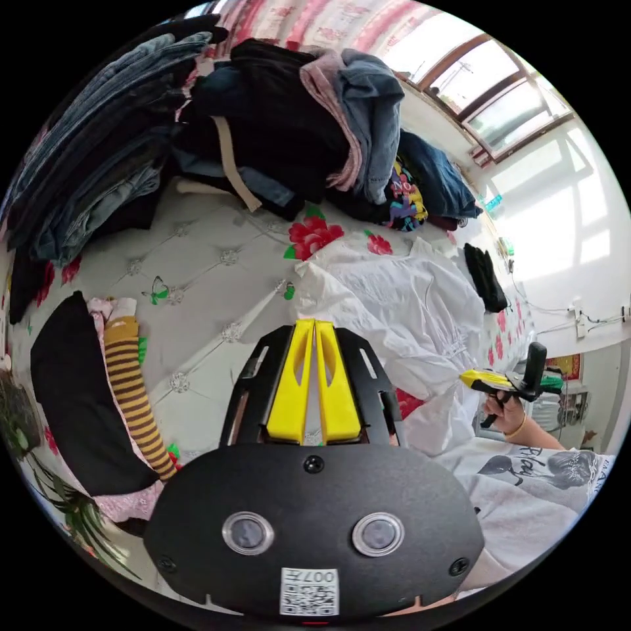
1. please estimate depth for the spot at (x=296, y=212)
0.321 m
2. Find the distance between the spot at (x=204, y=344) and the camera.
0.243 m
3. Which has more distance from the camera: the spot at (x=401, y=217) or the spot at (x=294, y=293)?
The spot at (x=401, y=217)
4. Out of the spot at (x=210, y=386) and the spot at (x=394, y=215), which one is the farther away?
The spot at (x=394, y=215)
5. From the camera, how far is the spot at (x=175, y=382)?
0.215 m
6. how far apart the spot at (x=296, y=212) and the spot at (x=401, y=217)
0.254 m
